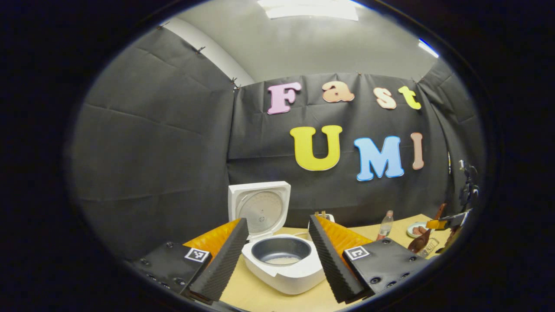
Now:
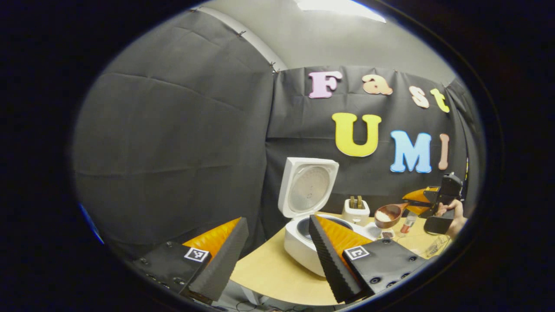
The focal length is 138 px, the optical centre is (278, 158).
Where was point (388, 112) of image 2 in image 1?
[350, 119]
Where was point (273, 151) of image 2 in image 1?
[235, 172]
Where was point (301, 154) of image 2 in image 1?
[261, 173]
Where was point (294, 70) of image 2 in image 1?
[254, 85]
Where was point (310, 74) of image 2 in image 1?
[269, 88]
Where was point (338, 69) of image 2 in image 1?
[298, 80]
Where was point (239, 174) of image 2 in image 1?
[202, 197]
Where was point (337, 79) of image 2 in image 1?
[296, 91]
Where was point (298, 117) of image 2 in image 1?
[257, 135]
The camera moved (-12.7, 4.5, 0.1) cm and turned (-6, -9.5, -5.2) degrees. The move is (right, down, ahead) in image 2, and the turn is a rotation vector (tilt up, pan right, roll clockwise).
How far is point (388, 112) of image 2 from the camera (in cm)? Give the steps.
In image 1: (350, 119)
Lens distortion: too large to triangulate
Depth by eye ~ 70.9 cm
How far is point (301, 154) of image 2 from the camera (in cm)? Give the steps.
In image 1: (261, 173)
Lens distortion: small
With the camera's turn undone = (261, 173) rotated by (6, 9.5, 5.2) degrees = (283, 158)
Shift in x = 283 - 301 = -18 px
Pixels from centre = 283 - 278 = 5 px
Depth = (focal length * move right - pixels from centre * move ahead) / shift = (138 * (-12.7) - 5 * 0.1) / (-18) = (-1752.6 - 0.5) / (-18) = -1753.1 / (-18) = 97.4 cm
